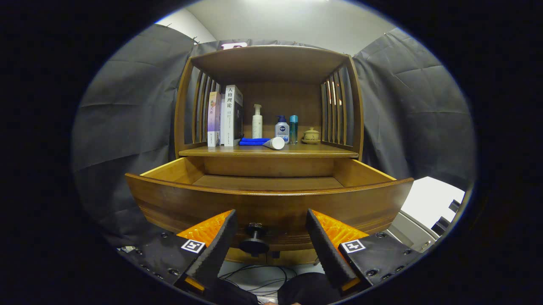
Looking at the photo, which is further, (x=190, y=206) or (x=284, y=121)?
(x=284, y=121)

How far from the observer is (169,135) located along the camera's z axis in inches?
29.58

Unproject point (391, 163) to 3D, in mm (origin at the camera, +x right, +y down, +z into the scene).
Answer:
(854, 46, 750)

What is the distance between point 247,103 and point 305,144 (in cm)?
37.1

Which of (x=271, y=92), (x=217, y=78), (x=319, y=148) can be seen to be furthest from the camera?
(x=271, y=92)

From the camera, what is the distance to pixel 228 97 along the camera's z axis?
45.1cm

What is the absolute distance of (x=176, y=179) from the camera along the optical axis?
29.7 cm

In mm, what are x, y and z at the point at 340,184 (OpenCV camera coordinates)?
(205, 94, 394)

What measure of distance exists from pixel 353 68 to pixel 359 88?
0.299 ft

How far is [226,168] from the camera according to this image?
46.2cm

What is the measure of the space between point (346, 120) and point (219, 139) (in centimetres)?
48.1

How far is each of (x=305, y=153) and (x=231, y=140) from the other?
275mm

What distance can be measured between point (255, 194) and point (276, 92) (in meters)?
0.655

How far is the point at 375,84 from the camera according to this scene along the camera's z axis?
2.813 ft

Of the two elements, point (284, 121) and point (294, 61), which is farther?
point (284, 121)

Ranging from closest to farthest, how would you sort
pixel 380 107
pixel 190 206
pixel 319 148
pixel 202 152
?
pixel 190 206
pixel 202 152
pixel 319 148
pixel 380 107

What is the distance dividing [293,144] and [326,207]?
1.445ft

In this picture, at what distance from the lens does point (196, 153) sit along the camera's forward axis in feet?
1.150

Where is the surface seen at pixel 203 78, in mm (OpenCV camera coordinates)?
(-311, -402, 448)

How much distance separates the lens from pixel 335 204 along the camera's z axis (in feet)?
0.482

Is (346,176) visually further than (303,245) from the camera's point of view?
Yes

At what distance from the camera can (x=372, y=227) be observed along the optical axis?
158mm

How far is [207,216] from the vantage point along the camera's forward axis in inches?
5.90
